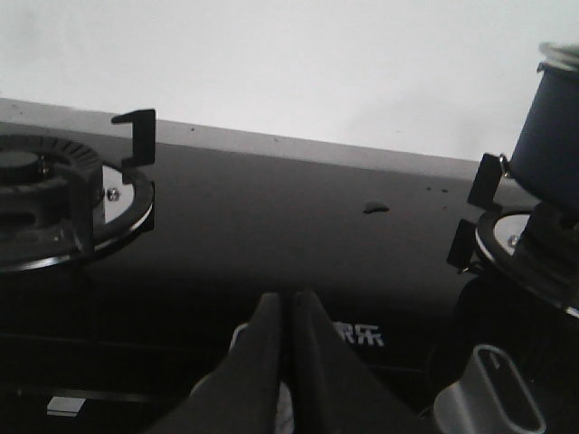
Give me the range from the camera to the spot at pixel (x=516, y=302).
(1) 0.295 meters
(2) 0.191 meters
(1)
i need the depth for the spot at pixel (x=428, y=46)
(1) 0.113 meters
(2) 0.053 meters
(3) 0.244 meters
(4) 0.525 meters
(4)
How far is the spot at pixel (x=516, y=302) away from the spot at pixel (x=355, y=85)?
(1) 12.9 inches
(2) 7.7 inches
(1)
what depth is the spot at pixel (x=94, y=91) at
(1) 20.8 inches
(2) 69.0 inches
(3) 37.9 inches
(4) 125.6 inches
(1)
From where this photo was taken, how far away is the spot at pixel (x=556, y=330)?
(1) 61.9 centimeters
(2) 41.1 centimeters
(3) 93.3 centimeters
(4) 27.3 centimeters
(4)
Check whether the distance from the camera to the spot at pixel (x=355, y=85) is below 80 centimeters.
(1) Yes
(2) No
(1)
